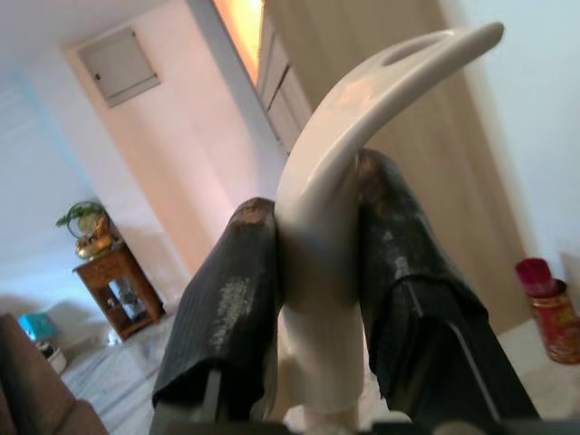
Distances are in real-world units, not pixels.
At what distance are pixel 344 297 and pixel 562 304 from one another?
1200 mm

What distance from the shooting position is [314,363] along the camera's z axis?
92 millimetres

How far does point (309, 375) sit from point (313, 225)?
0.044 m

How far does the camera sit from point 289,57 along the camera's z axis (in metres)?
1.009

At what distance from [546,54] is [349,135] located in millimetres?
1003

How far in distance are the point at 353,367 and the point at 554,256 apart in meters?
1.221

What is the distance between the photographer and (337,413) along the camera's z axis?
0.329 feet

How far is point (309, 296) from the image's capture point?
8.3 centimetres

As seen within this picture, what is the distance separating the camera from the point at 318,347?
0.090 metres

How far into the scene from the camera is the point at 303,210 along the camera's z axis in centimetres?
7.3

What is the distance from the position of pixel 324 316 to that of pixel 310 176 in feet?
0.113

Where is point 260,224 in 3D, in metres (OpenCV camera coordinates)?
(-0.006, 0.002, 0.076)

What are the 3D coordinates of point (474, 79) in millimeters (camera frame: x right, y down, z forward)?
(512, -374, 1020)

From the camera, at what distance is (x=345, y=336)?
3.54 inches

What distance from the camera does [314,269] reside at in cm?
8.0

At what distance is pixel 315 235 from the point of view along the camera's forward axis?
0.247 feet

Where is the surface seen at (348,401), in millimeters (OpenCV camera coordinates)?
(16, 52, 102)
